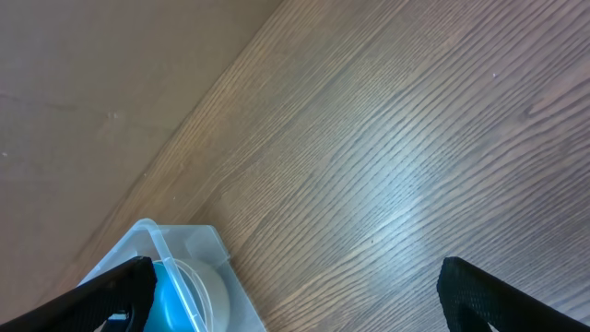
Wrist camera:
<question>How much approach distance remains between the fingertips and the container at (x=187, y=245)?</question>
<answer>31.1cm.</answer>
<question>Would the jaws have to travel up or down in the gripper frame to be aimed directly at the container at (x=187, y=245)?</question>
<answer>Down.</answer>
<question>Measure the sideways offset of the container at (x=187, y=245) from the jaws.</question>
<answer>Left 17.2cm.</answer>
